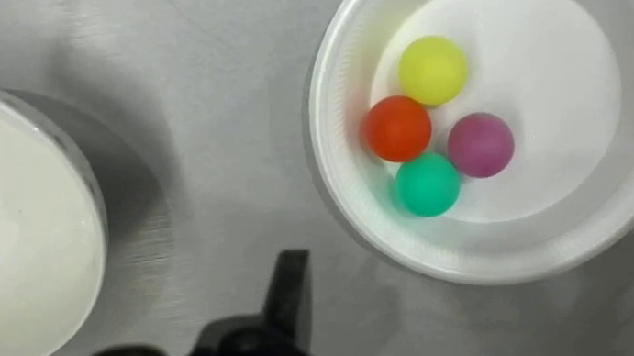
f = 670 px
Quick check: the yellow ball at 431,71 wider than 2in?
No
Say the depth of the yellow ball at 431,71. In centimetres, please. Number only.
38.0
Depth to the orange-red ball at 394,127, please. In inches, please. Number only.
14.9
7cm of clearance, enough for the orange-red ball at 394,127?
Yes
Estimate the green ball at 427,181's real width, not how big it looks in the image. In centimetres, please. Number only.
3.7
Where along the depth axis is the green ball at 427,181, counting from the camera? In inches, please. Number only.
15.2
